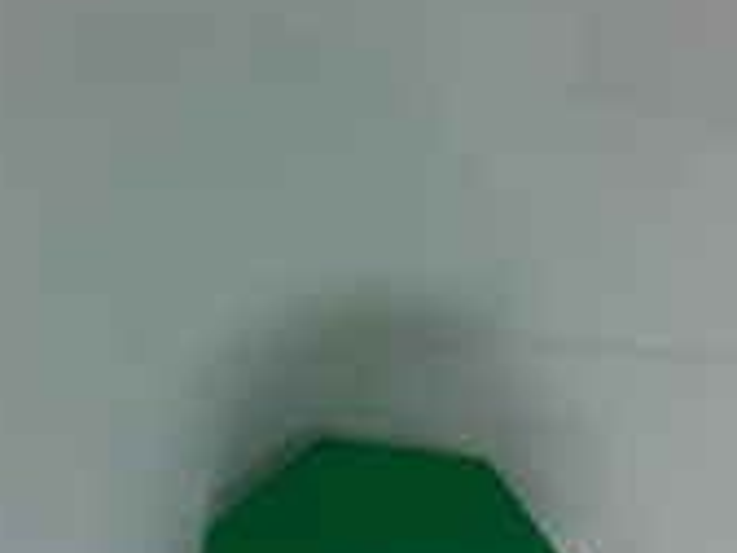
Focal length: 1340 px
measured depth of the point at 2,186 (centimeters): 23.4
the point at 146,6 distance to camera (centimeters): 23.8
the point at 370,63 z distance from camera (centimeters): 24.3
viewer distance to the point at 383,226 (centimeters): 24.2
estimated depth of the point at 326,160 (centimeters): 24.1
